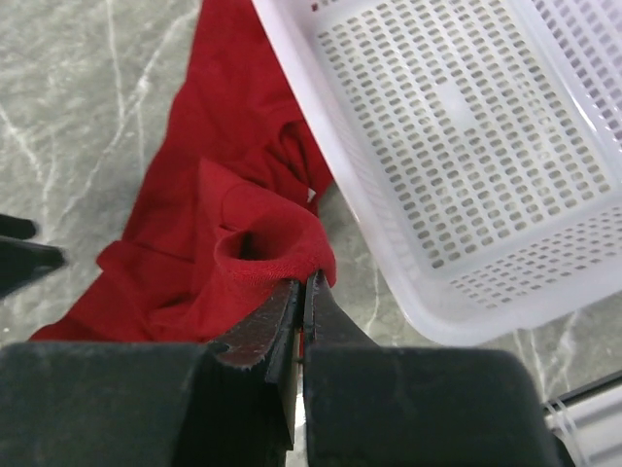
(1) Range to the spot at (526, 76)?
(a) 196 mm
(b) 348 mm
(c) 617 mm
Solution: b
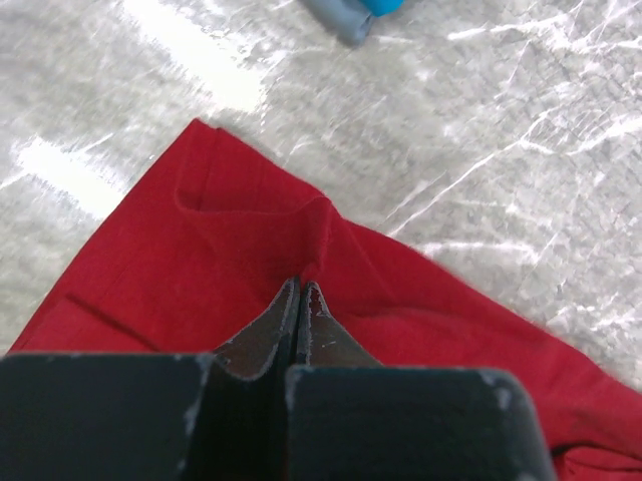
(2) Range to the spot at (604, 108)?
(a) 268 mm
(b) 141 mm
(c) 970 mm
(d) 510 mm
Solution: a
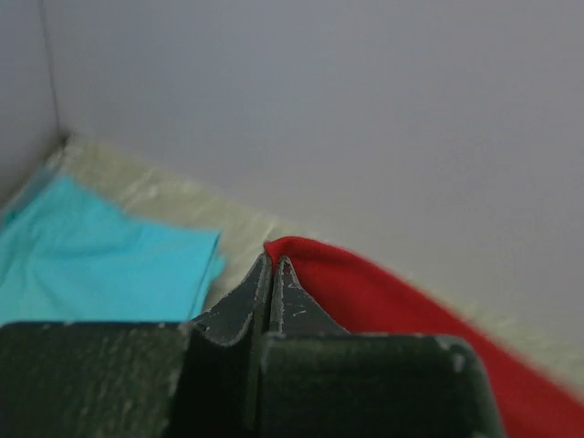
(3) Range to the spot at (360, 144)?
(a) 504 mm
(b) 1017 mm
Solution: a
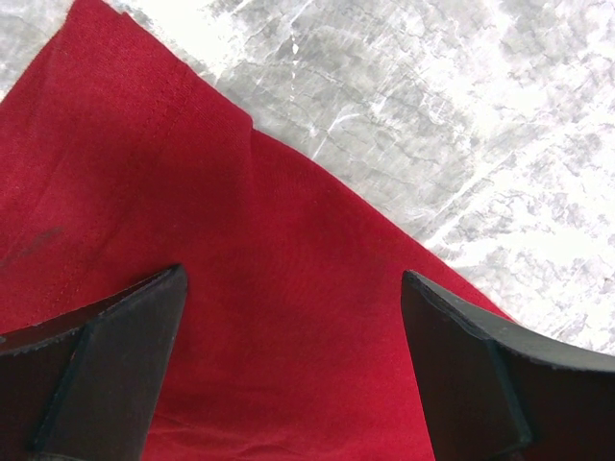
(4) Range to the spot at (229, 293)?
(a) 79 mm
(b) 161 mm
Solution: b
